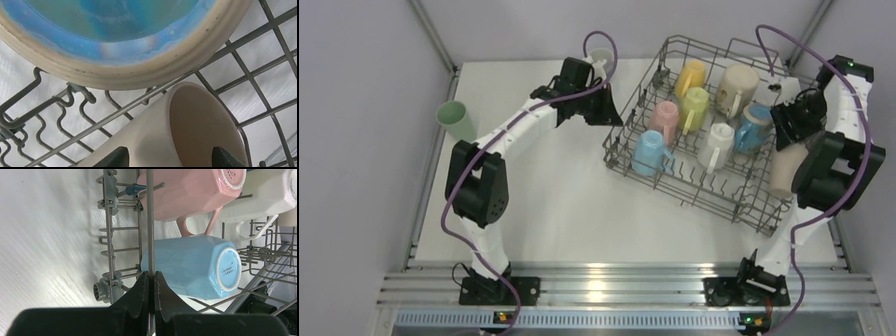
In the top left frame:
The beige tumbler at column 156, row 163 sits 0.009m from the gripper's fingertips.
